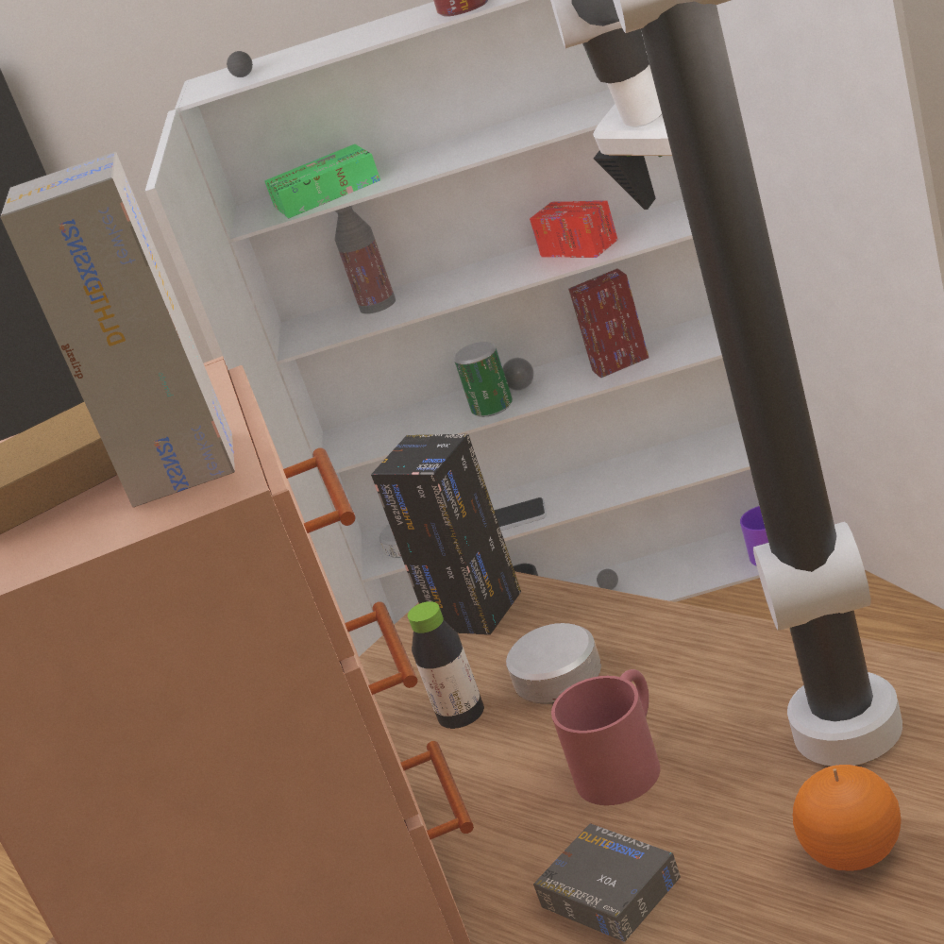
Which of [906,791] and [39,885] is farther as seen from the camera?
[906,791]

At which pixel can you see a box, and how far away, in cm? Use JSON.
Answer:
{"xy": [447, 530], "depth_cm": 158.9}

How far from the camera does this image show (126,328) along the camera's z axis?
40.59 inches

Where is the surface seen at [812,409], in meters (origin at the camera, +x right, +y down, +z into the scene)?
(0.573, -0.106, 2.766)

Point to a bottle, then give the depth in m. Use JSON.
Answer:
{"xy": [444, 667], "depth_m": 1.493}

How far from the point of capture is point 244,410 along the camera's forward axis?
119.3 centimetres

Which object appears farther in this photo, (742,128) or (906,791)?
(906,791)

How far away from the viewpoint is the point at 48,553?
1.062 metres

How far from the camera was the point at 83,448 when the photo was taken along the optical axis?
1.121 m

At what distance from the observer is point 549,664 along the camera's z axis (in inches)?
59.38

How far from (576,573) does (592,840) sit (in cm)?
182.0

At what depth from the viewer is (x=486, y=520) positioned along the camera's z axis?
1637 millimetres

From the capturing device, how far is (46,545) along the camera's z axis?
1.074m

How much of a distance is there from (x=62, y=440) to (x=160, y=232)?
2.613m

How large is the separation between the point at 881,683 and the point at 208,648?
577mm

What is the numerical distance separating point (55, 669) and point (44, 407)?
2.613m

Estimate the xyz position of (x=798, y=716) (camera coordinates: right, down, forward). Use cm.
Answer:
(26.6, 19.9, 134.2)

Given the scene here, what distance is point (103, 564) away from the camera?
1.038 metres

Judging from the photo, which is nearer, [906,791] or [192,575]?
[192,575]
